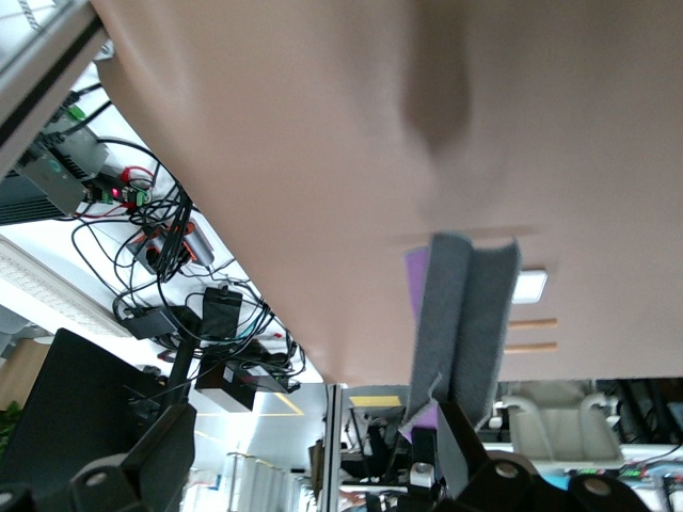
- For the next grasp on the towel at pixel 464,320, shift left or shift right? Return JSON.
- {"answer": "right"}
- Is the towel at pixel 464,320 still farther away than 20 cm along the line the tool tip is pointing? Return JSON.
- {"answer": false}
